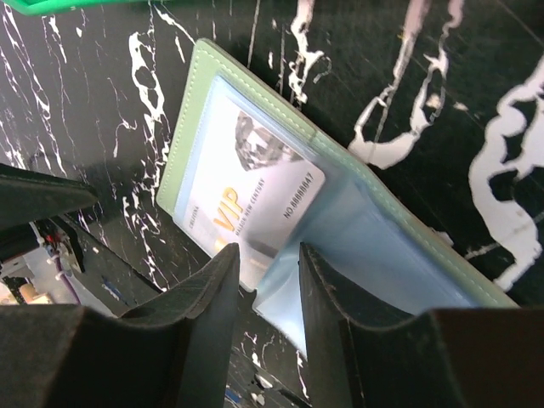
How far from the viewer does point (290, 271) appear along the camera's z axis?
15.6cm

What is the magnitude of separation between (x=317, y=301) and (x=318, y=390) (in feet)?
0.083

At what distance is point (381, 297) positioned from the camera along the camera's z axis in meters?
0.127

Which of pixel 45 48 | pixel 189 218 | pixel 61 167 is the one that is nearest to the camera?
pixel 189 218

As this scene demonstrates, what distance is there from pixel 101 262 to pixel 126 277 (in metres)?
0.053

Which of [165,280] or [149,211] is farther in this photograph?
[165,280]

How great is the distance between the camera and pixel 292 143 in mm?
121

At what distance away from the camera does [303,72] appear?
0.385 feet

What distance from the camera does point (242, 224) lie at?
0.513ft

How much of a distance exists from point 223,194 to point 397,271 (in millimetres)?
82

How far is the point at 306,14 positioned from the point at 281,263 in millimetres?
101

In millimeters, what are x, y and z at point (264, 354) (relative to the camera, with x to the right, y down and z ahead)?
(-5, 100, 224)

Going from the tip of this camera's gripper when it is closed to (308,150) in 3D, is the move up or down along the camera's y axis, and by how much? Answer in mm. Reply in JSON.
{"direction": "up", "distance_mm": 40}

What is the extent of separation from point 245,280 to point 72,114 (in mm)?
189

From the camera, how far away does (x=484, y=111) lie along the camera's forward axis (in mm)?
89

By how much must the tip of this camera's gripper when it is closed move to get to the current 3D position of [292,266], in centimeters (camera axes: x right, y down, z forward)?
(1.1, 0.7, 0.4)

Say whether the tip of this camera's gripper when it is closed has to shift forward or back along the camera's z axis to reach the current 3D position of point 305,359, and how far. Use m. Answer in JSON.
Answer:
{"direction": "forward", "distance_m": 0.046}

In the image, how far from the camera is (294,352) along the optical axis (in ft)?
0.656

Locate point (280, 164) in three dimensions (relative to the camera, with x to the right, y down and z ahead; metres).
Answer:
(0.003, -0.016, 0.127)

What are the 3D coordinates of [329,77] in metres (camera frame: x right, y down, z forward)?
(0.019, -0.044, 0.112)

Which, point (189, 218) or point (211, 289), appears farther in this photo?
point (189, 218)

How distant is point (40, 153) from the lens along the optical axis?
33.5cm

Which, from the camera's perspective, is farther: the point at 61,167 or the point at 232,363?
the point at 61,167

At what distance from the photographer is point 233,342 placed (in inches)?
9.66

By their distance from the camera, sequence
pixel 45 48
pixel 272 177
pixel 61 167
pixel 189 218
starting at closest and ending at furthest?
pixel 272 177
pixel 189 218
pixel 45 48
pixel 61 167

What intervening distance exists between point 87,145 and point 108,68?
8.6 cm

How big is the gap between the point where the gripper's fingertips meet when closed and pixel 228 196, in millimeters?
31
